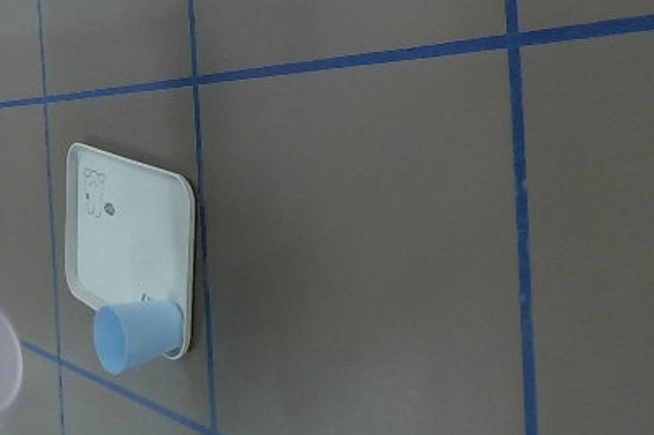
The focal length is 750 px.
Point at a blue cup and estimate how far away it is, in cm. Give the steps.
Pixel: (137, 333)
Opposite edges: (94, 342), (182, 331)
Size in the image = √((182 − 94)² + (342 − 331)²) = 89 px
True size ≈ 10.2 cm
Depth = focal length × true size ÷ size in the image = 750 × 10.2 ÷ 89 = 86.0 cm
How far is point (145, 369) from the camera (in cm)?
95.3
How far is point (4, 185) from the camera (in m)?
1.290
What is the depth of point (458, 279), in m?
0.584
